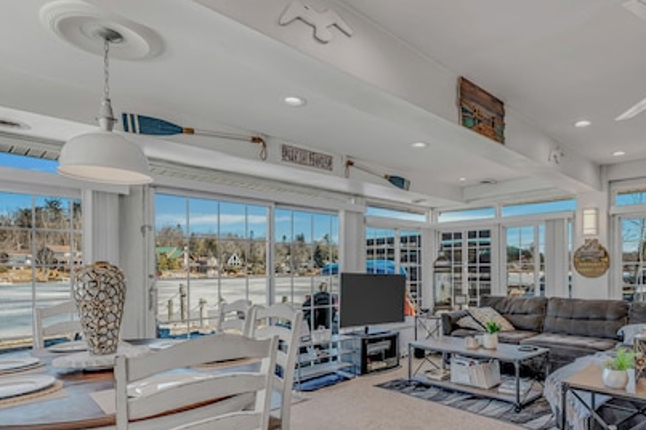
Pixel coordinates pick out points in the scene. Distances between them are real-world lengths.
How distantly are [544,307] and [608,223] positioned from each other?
4.18ft

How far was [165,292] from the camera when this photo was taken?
14.6 feet

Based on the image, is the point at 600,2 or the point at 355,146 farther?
the point at 355,146

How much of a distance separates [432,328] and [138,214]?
4.10 meters

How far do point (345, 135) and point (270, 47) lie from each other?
227 cm

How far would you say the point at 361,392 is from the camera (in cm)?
444

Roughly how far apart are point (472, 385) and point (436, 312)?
2.19m

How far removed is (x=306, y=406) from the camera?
13.2 feet

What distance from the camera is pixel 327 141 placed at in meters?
4.49

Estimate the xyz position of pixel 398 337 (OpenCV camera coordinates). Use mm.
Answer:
(992, 1595, 5715)

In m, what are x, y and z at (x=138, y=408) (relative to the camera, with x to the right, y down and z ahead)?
(-0.53, 0.57, 1.36)

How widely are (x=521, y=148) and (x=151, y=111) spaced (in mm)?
2860

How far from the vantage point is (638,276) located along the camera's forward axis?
4994 mm

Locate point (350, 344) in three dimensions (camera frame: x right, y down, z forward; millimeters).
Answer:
(355, 1603, 5518)

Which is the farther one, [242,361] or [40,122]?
[40,122]

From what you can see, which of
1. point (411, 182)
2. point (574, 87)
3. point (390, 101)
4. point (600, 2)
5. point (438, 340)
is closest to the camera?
point (600, 2)

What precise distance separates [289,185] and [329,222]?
83 cm

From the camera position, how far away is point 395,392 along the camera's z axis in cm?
437

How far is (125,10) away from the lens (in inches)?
74.5

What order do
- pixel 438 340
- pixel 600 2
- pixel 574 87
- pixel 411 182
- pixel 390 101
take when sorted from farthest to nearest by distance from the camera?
pixel 411 182 > pixel 438 340 > pixel 574 87 > pixel 390 101 > pixel 600 2

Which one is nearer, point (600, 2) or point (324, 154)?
point (600, 2)

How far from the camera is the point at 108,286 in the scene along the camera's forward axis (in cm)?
231

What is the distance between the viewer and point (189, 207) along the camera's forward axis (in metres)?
4.72
